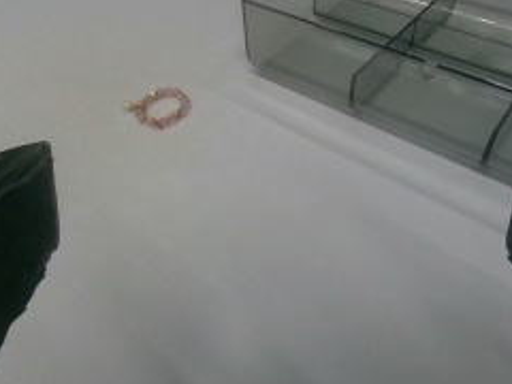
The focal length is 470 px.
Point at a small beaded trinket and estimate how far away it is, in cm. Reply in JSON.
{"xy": [167, 92], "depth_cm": 24.4}
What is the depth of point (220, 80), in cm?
24.9
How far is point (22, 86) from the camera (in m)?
0.257
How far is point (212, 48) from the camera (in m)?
0.272
